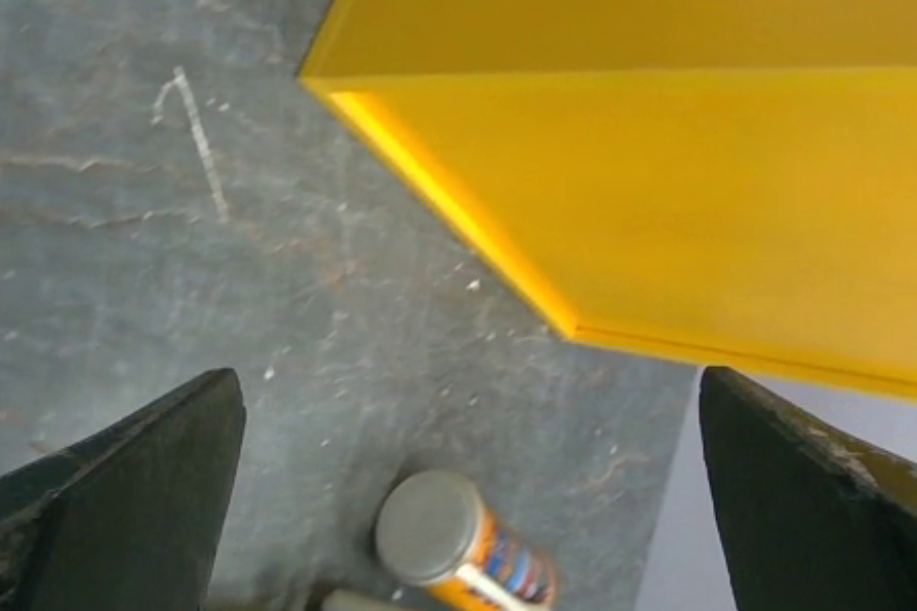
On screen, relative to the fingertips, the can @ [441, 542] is lower.
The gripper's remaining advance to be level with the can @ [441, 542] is 0.09 metres.
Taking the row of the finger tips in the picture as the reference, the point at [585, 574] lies below it.
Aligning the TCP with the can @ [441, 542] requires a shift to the left.
